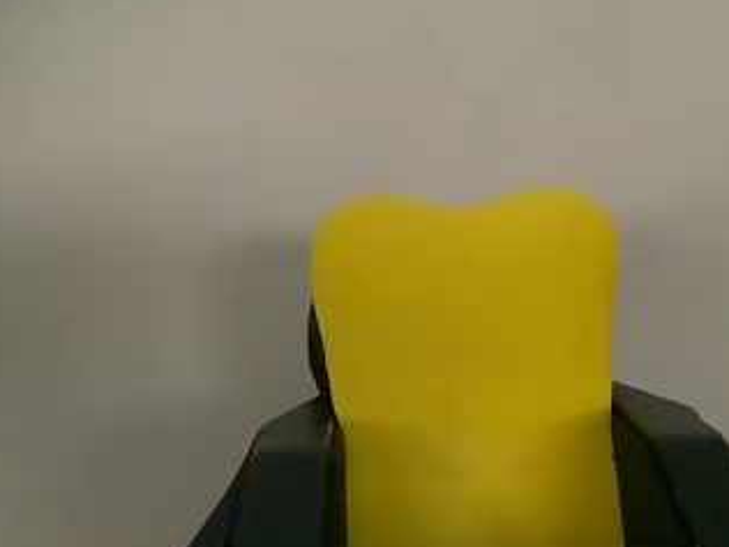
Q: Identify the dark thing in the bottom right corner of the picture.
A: It looks like one of the gripper's fingers.
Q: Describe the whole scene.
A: A smooth yellow piece with two rounded top corners rises from the bottom of the view, with dark, angular gripper parts on both sides. Behind it is a plain, blurry grey-beige surface with soft shadows. Nothing else stands out in the background.
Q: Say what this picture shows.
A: A yellow object with a dipped top edge sits between dark gripper fingers in front of a plain greyish surface.
Q: what is distance of the point at pixel [462, 388] to the camera
[cm]
A: Around 8.7 centimetres.
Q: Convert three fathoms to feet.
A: 18 feet
